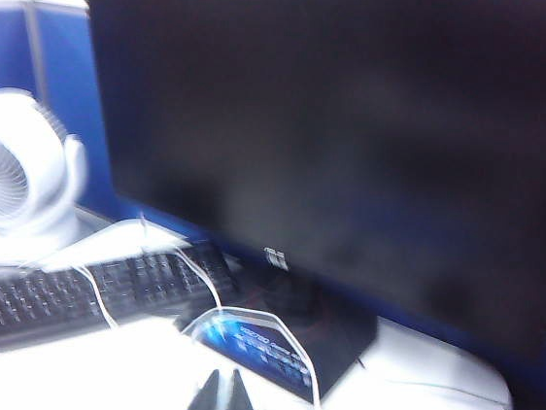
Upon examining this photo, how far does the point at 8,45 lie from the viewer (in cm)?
84.0

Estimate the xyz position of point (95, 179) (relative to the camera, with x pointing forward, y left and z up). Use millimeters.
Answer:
(944, 380, 55)

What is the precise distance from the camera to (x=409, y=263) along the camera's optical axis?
0.472 m

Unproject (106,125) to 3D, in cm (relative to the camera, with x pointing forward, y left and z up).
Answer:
(65.9, 24.9, 11.8)

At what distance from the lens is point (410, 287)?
484 mm

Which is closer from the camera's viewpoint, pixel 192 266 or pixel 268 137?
pixel 268 137

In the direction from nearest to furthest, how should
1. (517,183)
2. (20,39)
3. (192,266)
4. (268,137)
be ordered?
(517,183) < (268,137) < (192,266) < (20,39)

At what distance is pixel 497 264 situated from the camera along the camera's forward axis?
1.379 ft

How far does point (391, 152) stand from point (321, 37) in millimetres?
129

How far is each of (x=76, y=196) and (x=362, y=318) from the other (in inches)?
22.51

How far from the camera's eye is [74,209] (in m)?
0.906

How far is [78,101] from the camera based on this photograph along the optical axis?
872mm

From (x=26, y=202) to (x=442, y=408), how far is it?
0.716 meters

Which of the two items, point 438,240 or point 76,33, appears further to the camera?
point 76,33

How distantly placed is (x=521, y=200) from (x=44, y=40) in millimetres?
866

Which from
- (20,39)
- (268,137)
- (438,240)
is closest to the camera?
(438,240)

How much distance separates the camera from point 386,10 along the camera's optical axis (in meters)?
0.383

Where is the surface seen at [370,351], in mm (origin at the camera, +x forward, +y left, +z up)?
(639, -140, -210)

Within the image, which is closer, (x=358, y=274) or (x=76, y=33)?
(x=358, y=274)

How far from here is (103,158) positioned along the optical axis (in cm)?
90.2

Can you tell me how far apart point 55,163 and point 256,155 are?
17.62 inches

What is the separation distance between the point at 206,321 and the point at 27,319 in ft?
0.807

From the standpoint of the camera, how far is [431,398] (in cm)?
57.4
